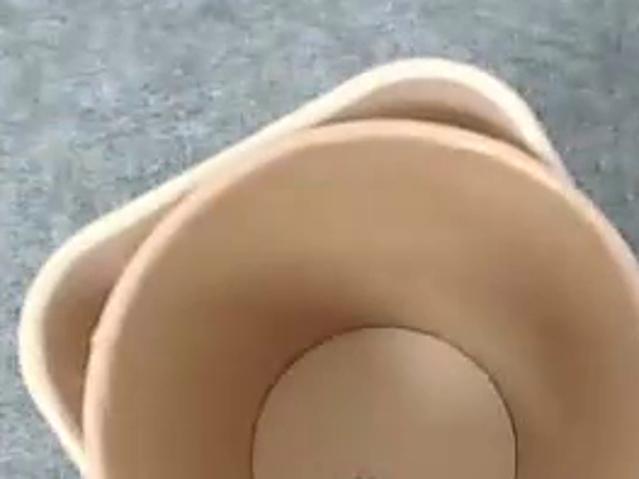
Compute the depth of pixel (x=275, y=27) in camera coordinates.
Approximately 34.4 centimeters
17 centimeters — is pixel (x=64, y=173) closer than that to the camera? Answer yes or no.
No
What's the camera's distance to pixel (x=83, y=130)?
Approximately 33.9 centimeters
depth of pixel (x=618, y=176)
Approximately 31.6 centimeters
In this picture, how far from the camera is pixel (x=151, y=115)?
Approximately 33.8 centimeters
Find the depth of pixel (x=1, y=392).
Approximately 31.5 centimeters
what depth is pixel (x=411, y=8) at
Approximately 34.1 centimeters
